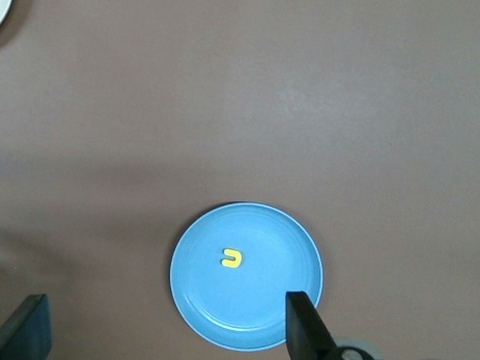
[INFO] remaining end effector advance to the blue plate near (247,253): 36.2 cm.
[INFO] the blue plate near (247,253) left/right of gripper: Right.
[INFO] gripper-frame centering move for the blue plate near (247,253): 8.4 cm right, 11.9 cm down.
